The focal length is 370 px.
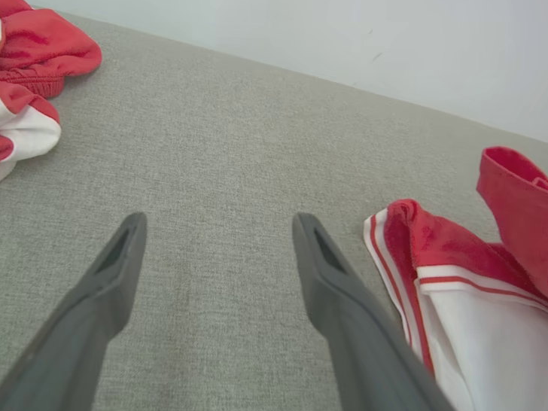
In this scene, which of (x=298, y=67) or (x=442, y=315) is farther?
(x=298, y=67)

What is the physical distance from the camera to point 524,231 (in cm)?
19.8

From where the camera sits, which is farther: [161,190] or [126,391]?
[161,190]

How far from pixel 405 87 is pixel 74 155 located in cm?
60.6

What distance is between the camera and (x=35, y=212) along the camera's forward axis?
0.176 metres

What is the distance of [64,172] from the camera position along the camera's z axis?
0.648 feet

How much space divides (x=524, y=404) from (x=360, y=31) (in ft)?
1.744

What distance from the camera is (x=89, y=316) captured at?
72 millimetres

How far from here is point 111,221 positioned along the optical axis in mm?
190

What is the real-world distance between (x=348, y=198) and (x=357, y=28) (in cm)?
41.0

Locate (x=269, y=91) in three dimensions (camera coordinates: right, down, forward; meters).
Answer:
(-0.005, -0.111, 0.356)

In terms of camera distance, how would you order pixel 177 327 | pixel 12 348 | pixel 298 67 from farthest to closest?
pixel 298 67
pixel 177 327
pixel 12 348

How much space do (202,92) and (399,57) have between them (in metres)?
0.440

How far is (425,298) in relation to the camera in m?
0.223

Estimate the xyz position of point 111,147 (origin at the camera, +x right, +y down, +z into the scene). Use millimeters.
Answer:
(-104, -37, 223)

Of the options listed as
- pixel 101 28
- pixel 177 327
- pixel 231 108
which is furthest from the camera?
pixel 101 28

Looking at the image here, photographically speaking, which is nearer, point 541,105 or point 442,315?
point 442,315

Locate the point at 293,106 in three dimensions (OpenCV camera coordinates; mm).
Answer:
(18, -94, 350)

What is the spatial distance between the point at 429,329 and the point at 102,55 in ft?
1.043

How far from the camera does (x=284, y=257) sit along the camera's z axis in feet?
0.724

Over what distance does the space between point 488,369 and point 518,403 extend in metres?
0.019

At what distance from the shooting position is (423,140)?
0.400 m

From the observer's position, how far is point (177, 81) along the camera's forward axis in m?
0.308
